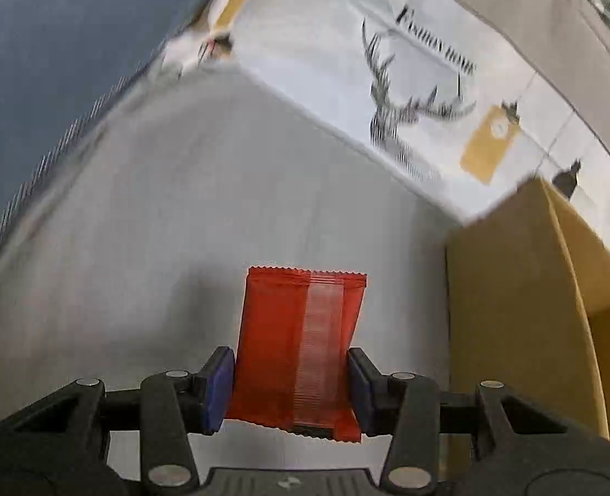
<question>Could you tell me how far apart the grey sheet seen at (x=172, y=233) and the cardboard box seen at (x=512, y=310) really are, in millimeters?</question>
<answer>about 260 millimeters</answer>
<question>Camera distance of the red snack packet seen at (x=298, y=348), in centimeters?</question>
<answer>about 14.4 centimeters</answer>
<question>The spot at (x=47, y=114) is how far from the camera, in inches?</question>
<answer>about 6.2 inches</answer>
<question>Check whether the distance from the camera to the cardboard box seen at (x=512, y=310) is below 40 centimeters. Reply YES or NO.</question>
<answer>YES</answer>
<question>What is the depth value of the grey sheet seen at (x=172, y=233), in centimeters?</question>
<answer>about 24.9 centimeters</answer>
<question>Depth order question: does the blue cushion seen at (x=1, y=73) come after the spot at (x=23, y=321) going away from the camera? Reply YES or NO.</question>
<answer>NO</answer>
